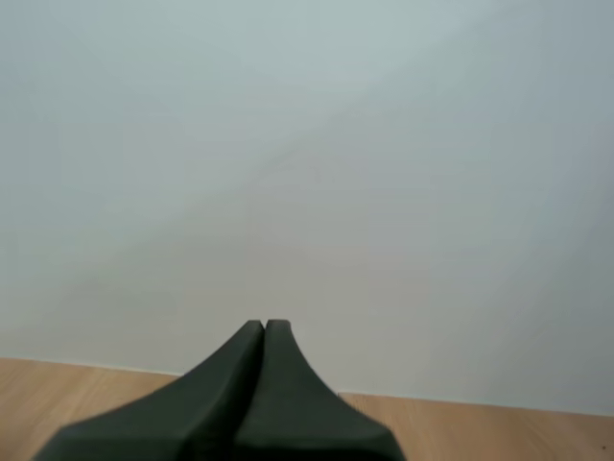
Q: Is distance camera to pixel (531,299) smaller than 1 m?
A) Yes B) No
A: A
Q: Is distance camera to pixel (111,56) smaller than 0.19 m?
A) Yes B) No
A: B
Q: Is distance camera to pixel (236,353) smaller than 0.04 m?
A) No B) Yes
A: A
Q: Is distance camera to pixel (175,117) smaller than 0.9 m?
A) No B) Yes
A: B
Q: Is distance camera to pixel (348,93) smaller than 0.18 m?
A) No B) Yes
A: A
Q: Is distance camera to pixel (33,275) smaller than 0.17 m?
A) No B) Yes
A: A
